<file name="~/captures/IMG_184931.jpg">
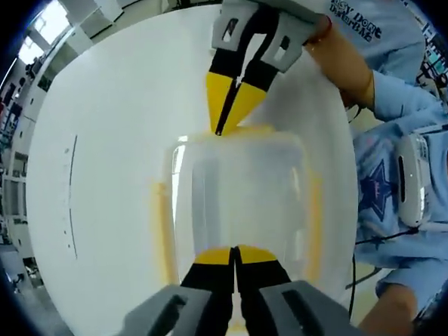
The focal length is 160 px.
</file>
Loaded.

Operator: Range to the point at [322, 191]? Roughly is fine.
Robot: From the look of it, the point at [322, 191] is 8 in from the camera.
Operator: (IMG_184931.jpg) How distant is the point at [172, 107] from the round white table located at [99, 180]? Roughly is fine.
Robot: The point at [172, 107] lies at a distance from the round white table located at [99, 180] of about 7 in.
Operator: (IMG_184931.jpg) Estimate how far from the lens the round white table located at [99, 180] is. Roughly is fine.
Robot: The camera sees the round white table located at [99, 180] at a depth of 9 in.
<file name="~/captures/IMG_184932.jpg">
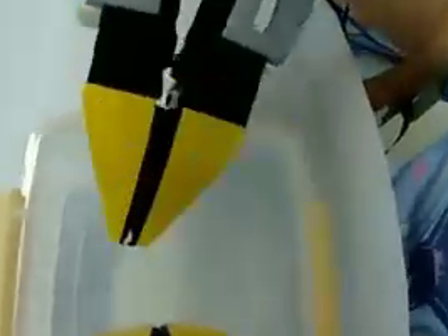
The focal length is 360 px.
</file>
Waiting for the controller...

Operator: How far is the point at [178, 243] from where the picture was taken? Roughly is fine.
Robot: The estimated depth of the point at [178, 243] from the camera is 9 in.
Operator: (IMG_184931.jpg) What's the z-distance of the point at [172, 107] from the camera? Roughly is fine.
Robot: The camera is separated from the point at [172, 107] by 9 in.
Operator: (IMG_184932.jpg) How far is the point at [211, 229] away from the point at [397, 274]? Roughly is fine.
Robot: The distance from the point at [211, 229] to the point at [397, 274] is 6 in.
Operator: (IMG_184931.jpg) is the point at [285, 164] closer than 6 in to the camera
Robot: no
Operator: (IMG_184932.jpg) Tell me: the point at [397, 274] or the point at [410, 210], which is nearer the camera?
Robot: When the point at [397, 274] and the point at [410, 210] are compared by distance to the camera, the closer is the point at [397, 274].
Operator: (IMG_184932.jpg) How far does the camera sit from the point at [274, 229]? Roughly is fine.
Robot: The point at [274, 229] has a depth from the camera of 9 in.
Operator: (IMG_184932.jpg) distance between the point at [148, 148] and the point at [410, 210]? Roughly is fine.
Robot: The point at [148, 148] and the point at [410, 210] sit about 14 in from each other.
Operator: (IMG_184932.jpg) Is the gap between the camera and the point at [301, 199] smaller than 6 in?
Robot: no
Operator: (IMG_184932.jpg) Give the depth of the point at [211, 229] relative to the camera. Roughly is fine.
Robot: The distance from the camera to the point at [211, 229] is 9 in.
